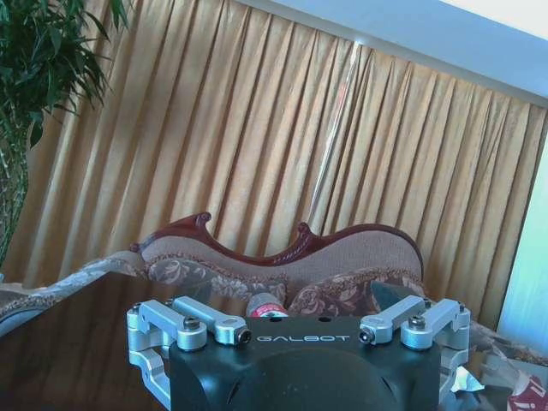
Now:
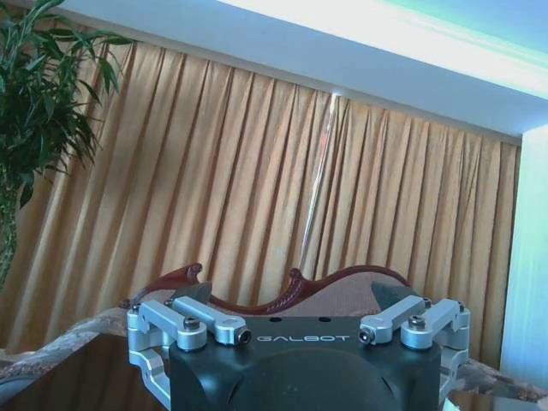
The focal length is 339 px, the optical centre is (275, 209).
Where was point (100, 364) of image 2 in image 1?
[108, 300]
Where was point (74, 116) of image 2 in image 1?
[83, 53]
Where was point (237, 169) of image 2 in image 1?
[250, 119]
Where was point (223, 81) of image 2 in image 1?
[239, 23]
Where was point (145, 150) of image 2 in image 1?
[155, 94]
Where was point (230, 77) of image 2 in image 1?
[247, 18]
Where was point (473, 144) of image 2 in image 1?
[501, 105]
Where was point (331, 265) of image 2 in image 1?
[340, 221]
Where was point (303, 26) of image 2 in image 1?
out of view
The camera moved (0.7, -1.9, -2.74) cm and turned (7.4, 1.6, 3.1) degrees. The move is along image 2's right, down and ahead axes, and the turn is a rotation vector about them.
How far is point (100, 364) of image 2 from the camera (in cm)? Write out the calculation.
Match in image 1: (108, 300)
Lens distortion: small
Corrected for the turn = (108, 300) rotated by (-7.4, -1.6, -3.1) degrees = (95, 361)
Disparity in x = 95 - 100 = -5 px, too small to triangulate
Depth by eye ≈ 54.8 cm
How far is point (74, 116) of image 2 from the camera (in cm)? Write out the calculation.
Match in image 1: (83, 53)
Lens distortion: small
Corrected for the turn = (83, 53) rotated by (-7.4, -1.6, -3.1) degrees = (73, 112)
Disparity in y = 112 - 116 = -4 px, too small to triangulate
Depth by eye ≈ 177.2 cm
